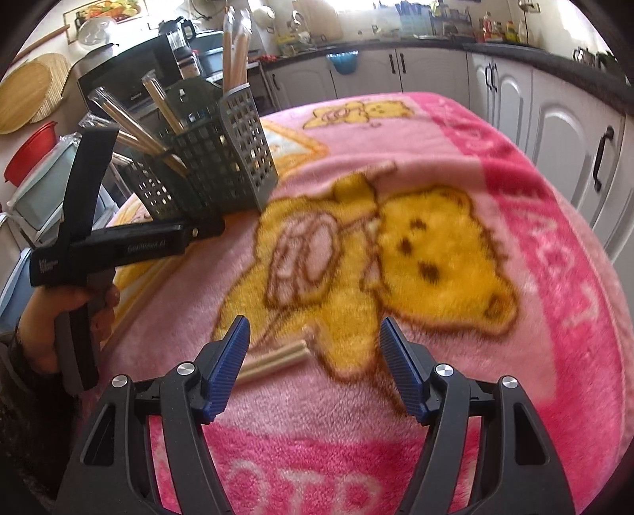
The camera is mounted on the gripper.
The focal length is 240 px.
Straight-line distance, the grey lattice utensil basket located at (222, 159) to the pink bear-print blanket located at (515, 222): 0.261 m.
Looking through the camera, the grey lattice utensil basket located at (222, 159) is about 0.197 m away.
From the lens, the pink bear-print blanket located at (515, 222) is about 0.148 m away.
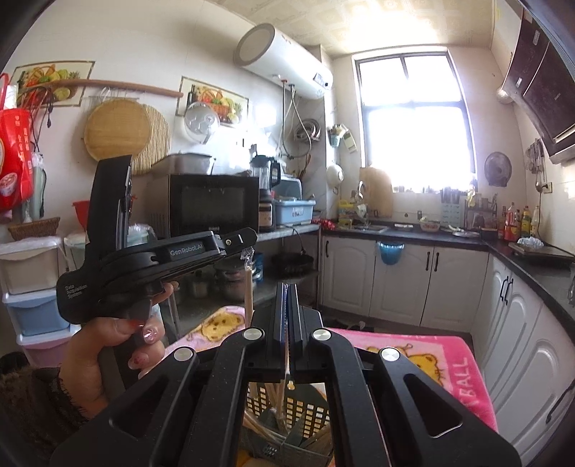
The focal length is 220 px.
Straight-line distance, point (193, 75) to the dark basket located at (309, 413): 1.626 m.
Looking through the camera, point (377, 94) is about 1.826 m away.
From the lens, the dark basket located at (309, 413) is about 0.231 m away.
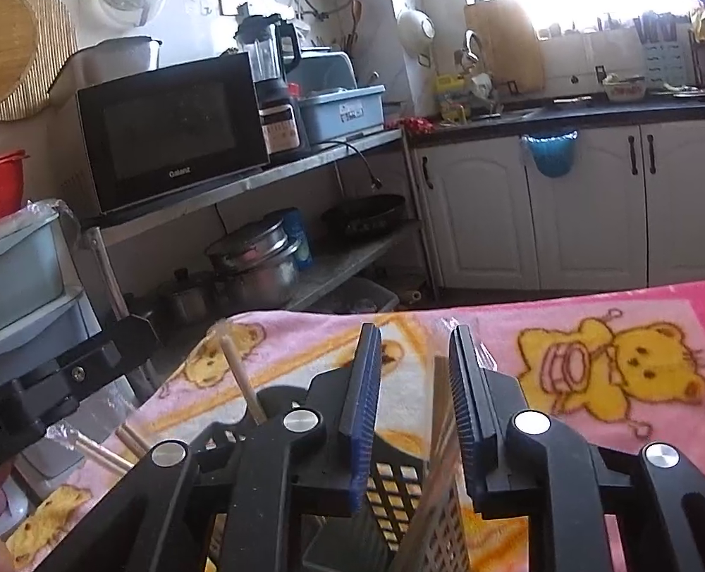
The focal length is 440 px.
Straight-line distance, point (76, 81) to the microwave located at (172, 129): 0.254 m.
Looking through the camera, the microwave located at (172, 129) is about 0.788 m away.
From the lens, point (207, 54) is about 1.251 m away.
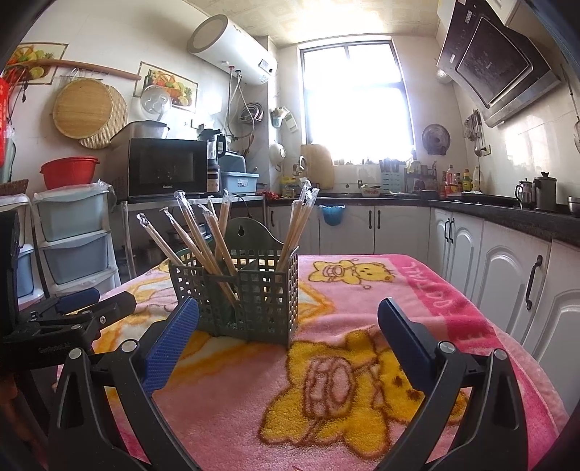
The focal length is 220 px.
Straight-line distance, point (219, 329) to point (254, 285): 0.097 m.
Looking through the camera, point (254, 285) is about 0.259 m away.
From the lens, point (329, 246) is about 1.623 m away.
